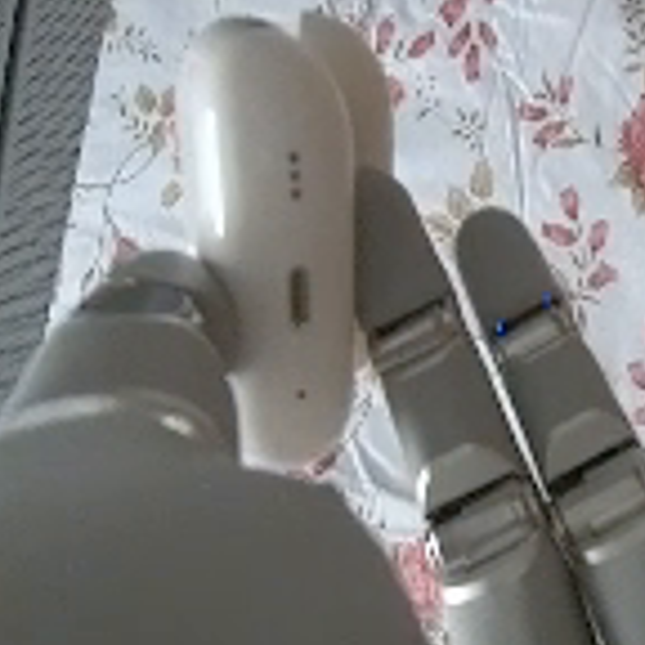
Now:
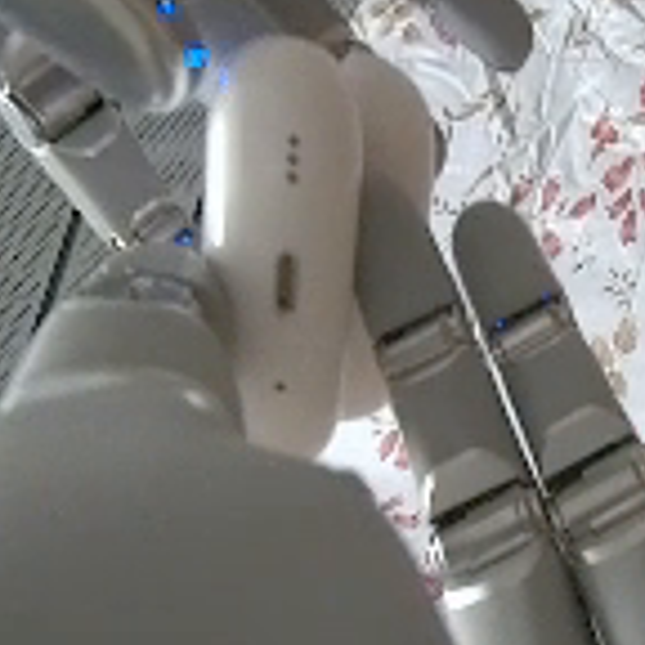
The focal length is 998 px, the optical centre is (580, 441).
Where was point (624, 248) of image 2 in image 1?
[470, 86]
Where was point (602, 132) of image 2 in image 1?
out of view
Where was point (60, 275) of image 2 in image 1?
out of view
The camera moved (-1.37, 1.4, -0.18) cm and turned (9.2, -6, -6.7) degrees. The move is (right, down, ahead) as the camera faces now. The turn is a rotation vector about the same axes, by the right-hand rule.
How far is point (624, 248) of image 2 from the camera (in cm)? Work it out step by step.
Same point in image 1: (470, 86)
Lens distortion: small, but non-square pixels can throw off triangulation
Depth by eye ≈ 73.4 cm
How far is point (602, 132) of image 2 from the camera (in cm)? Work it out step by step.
Same point in image 1: out of view, so can't triangulate
Depth by eye ≈ 75.7 cm
